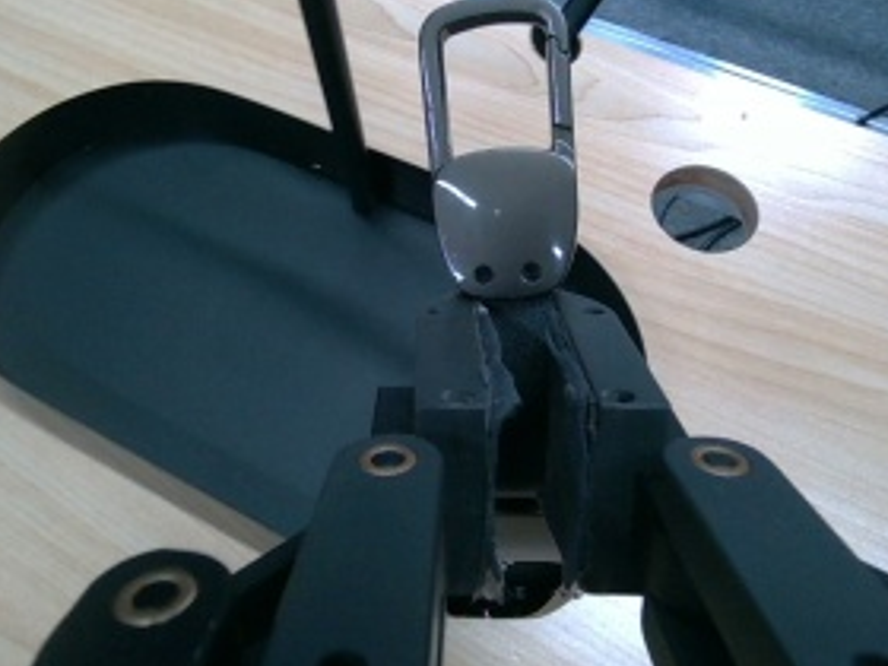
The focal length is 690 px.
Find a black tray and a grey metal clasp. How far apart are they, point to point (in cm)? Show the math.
Black tray: at (169, 283), depth ≈ 30.0 cm
Grey metal clasp: at (505, 201), depth ≈ 10.8 cm
Difference across the image ≈ 13.2 cm
Depth difference = 30.0 − 10.8 = 19.2 cm
Distance = √(difference across the image² + depth difference²) = √(13.2² + 19.2²) = 23.3 cm
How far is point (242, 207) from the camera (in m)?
0.319
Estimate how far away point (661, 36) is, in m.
1.317
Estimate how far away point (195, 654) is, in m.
0.051
